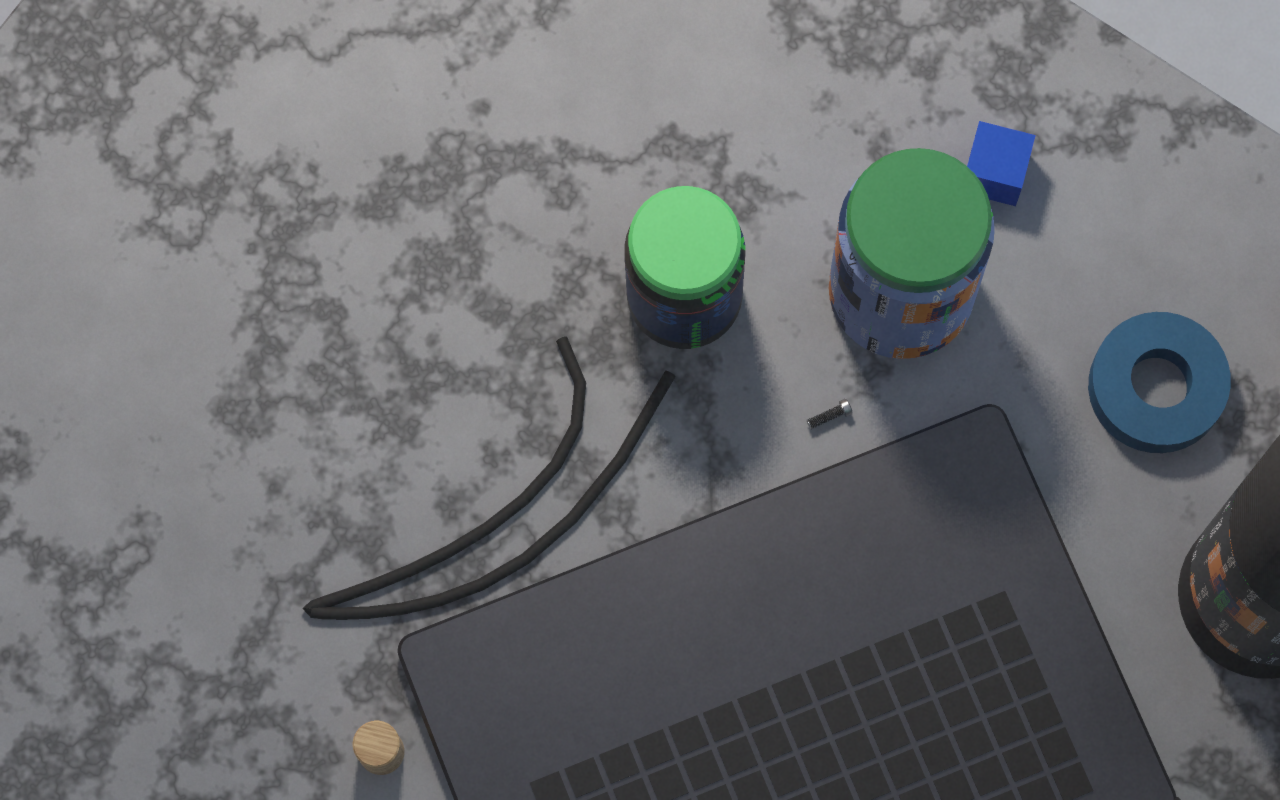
Input: What's the camera's distance to the bolt at (831, 414)?
Output: Around 1.62 metres.
Input: Taking depth into account, what's the distance between the cube at (1000, 161) and the bolt at (831, 414)?
Output: About 0.16 metres, straight-line.
Input: From the camera, how far is the cube at (1000, 161)?
Output: Roughly 1.63 metres from the viewpoint.
Input: What's the distance from my viewpoint to pixel (1034, 649)?
Output: Roughly 1.58 metres from the viewpoint.
Input: At what distance from the camera does pixel (817, 218) appear?
Output: I'd estimate 1.65 metres.
Input: The jar at (910, 253) — depth?
Output: Looks like 1.51 metres.
